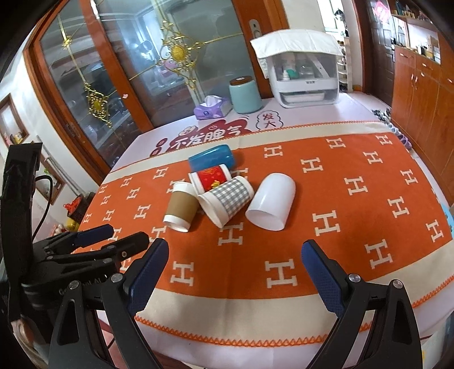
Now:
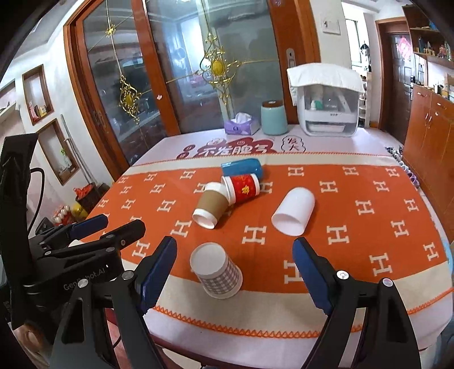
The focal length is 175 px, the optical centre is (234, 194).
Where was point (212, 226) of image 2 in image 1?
[186, 229]
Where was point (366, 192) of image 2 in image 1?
[356, 166]
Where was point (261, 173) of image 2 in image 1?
[233, 160]
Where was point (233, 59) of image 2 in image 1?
[193, 41]
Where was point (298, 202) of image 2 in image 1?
[274, 191]
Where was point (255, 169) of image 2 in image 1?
[227, 156]
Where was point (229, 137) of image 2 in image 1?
[201, 123]
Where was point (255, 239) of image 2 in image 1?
[232, 240]
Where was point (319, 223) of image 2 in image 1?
[304, 211]
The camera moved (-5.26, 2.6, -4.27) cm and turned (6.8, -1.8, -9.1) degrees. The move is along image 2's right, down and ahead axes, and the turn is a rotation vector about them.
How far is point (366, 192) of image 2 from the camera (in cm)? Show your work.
Same point in image 1: (356, 166)
Lens distortion: too large to triangulate
Depth ≈ 36.6 cm
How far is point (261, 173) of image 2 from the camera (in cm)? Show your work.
Same point in image 1: (233, 160)
Lens distortion: small
Corrected for the turn = (233, 160) rotated by (-6.8, 1.8, 9.1) degrees = (242, 182)
Disparity in x = 242 - 261 = -19 px
Pixels from centre = 242 - 234 = 8 px
Depth = (focal length * move right - pixels from centre * move ahead) / disparity = (175 * (-5.26) - 8 * (-4.27)) / (-19) = (-920.5 - (-34.16)) / (-19) = -886.34 / (-19) = 46.6 cm
